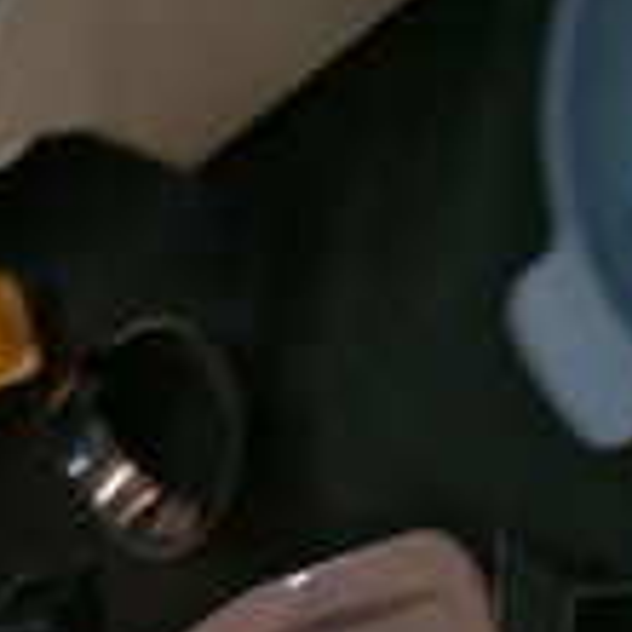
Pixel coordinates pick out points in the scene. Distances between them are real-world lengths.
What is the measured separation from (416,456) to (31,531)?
6.17 inches

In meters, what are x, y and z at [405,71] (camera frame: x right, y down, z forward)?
(0.028, -0.057, 0.298)

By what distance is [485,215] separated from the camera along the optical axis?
11.30 inches

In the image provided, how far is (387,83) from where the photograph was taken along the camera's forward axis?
0.30 metres

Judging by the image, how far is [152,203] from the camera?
32.9 centimetres

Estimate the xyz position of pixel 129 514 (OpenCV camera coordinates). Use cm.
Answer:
(-6.4, 5.0, 30.1)

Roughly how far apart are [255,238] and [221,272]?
0.051ft

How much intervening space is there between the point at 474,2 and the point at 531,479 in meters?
0.11

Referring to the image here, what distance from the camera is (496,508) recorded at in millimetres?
282

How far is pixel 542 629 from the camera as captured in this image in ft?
0.41

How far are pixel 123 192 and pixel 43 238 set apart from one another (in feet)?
0.12

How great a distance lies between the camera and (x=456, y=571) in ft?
0.91

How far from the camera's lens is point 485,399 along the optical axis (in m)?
0.28

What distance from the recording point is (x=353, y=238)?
0.30 m

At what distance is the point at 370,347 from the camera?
0.978 feet

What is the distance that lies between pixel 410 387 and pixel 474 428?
0.02 metres

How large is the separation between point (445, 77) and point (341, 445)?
0.09m

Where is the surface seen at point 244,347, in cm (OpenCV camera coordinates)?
(-2.5, 0.9, 31.4)
